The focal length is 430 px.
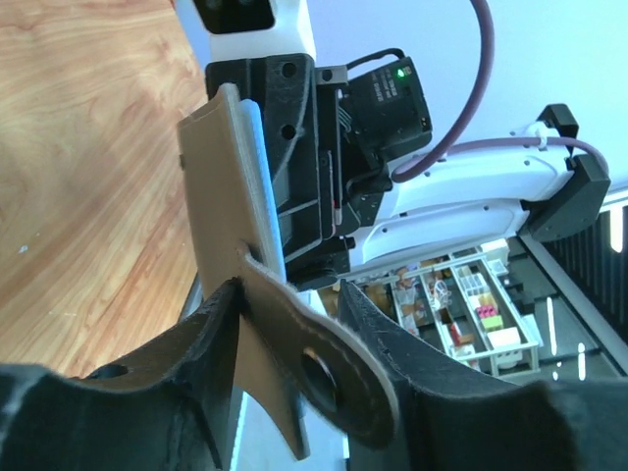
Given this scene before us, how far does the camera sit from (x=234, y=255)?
143 mm

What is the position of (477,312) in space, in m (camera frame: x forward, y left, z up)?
(4.738, -1.790, -0.850)

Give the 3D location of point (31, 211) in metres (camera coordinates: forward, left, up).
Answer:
(0.250, 0.173, 0.015)

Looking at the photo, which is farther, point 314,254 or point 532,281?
point 532,281

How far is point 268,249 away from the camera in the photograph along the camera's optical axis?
12.9 cm

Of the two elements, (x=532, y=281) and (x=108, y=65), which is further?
(x=532, y=281)

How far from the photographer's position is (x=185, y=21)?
0.646 metres

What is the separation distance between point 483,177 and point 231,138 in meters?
0.312

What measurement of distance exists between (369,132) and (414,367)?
0.795 feet

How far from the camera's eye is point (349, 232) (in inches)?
14.85

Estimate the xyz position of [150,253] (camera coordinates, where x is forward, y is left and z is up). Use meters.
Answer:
(0.361, 0.142, -0.016)

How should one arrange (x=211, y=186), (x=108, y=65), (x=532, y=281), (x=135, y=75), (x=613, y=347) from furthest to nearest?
(x=532, y=281), (x=613, y=347), (x=135, y=75), (x=108, y=65), (x=211, y=186)

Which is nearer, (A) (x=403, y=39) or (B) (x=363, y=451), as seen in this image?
(B) (x=363, y=451)

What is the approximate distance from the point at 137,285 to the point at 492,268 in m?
5.130

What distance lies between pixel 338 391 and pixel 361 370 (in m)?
0.012

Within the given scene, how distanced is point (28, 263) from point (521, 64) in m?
0.717

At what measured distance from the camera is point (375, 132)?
0.982 ft

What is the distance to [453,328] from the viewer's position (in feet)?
15.377

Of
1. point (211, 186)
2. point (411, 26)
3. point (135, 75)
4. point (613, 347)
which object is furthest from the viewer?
point (613, 347)

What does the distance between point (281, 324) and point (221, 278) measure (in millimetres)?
54

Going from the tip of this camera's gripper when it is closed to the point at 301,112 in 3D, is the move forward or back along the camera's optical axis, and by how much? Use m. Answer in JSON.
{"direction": "forward", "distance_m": 0.061}

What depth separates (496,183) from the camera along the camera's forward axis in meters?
0.396

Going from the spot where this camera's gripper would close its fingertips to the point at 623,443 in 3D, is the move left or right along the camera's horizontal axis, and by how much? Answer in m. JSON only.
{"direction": "right", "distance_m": 0.032}

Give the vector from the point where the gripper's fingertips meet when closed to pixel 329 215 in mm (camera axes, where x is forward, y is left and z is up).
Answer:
(94, -17, 30)

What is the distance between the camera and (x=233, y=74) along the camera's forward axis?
217mm

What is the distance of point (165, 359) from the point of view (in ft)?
0.257

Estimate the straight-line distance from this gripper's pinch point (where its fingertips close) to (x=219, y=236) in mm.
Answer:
31
